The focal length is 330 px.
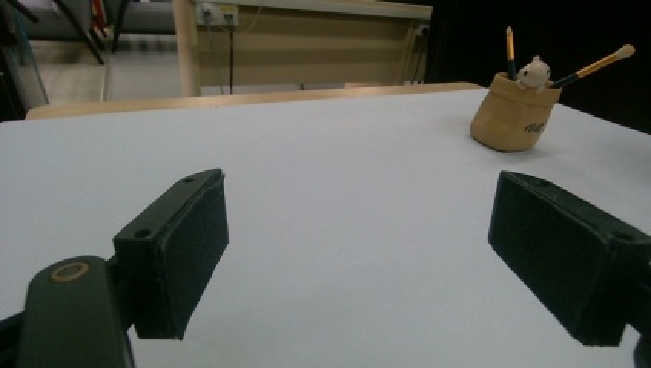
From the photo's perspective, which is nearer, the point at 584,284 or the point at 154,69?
the point at 584,284

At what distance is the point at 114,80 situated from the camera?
7.982 ft

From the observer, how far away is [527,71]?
342mm

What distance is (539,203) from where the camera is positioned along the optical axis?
8.1 cm

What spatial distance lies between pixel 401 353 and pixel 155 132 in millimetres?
294

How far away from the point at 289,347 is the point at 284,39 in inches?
63.21

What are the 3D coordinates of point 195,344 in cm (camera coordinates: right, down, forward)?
(-6.1, 7.6, 15.6)

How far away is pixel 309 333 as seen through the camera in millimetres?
167

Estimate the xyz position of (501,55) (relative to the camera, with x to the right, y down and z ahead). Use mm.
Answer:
(664, -477, 1236)

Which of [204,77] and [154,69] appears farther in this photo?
[154,69]

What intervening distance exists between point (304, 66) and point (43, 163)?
154.2 centimetres

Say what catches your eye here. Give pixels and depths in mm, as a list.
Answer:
- tan pot (516, 115): 367 mm

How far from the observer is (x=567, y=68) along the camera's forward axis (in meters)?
0.994

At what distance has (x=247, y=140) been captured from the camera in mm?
338

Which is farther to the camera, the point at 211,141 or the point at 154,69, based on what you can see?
the point at 154,69

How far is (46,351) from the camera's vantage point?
0.046 metres

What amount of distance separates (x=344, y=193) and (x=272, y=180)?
6.2cm

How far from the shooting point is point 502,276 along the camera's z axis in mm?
215
